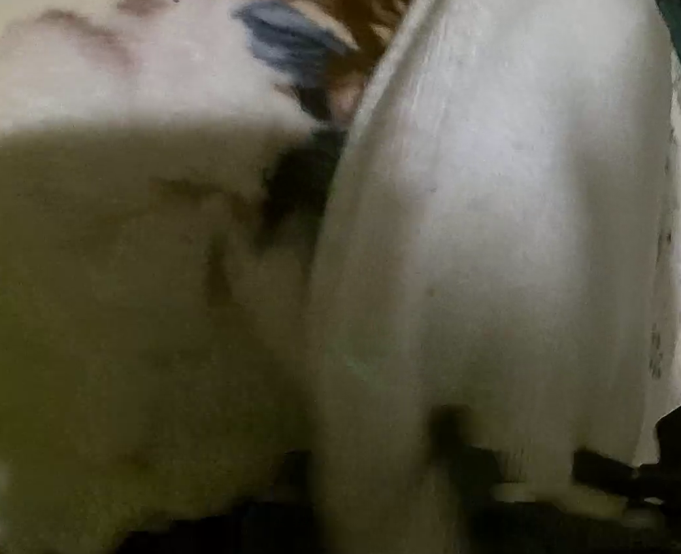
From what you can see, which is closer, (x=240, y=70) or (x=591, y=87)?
(x=240, y=70)

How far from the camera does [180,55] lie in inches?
3.20

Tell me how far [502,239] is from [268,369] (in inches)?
3.56

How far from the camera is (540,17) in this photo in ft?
0.495

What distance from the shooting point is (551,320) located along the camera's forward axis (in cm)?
14.6

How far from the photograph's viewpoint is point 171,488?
77 mm

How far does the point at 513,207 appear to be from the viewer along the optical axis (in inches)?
5.34

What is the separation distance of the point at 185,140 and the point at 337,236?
45mm

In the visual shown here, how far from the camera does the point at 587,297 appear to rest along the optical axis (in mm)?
162

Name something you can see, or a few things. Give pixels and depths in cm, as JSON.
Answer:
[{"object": "small white garment", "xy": [494, 208], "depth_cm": 13.0}, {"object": "patterned bedspread", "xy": [115, 32], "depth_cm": 7.2}]

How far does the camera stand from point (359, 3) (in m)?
0.110

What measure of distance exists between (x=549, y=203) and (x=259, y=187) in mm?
118

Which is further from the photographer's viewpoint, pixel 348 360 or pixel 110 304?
pixel 348 360

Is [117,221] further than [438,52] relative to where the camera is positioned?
No

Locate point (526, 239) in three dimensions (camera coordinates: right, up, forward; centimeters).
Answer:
(6.9, 1.5, 13.8)

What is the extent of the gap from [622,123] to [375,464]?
23.8 cm

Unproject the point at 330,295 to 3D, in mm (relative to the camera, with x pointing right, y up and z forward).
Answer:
(-3, -5, 100)

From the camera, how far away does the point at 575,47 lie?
6.59 inches
